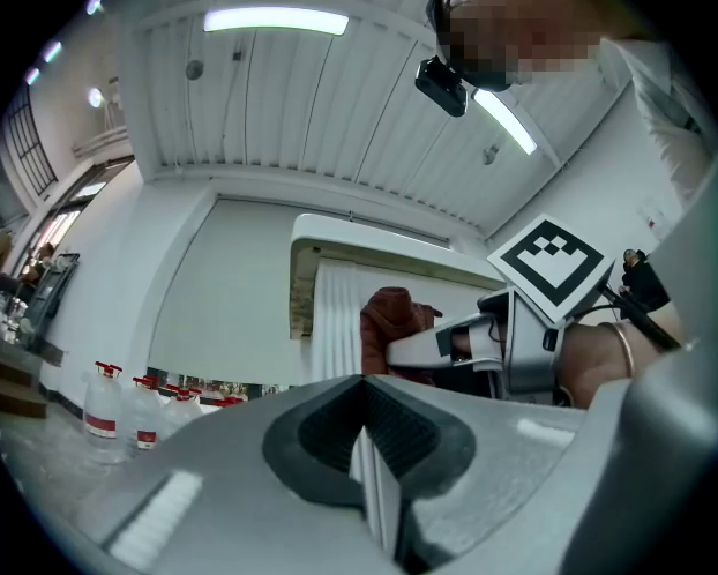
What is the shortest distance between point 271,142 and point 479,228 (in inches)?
144.76

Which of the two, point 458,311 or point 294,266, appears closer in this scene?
point 294,266

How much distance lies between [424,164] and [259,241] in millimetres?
2239

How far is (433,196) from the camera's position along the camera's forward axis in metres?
2.379

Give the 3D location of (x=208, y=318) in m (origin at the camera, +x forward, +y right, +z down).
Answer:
(1.183, -1.265, 0.255)

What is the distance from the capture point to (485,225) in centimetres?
284.0

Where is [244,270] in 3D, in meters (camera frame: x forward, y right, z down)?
(1.476, -1.090, -0.161)

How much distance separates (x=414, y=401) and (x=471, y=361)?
60 mm

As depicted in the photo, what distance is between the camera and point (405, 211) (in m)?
2.387

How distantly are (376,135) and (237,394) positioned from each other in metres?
2.840

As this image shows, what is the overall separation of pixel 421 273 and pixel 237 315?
60.45 inches

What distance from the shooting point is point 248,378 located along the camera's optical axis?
1109mm

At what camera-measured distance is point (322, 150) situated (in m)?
1.755

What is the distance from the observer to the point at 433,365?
11.9 centimetres

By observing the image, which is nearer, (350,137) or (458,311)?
(458,311)

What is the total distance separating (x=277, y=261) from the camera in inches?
64.30

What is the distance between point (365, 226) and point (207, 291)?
1.707 m

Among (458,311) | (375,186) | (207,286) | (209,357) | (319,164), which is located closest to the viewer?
(458,311)

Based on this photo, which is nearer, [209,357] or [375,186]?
[209,357]

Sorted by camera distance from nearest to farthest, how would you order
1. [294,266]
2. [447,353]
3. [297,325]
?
[447,353]
[294,266]
[297,325]

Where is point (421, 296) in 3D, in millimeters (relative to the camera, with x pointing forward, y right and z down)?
(265, 99, 14)

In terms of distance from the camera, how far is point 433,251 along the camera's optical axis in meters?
0.286

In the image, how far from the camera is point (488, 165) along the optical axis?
183.2 centimetres
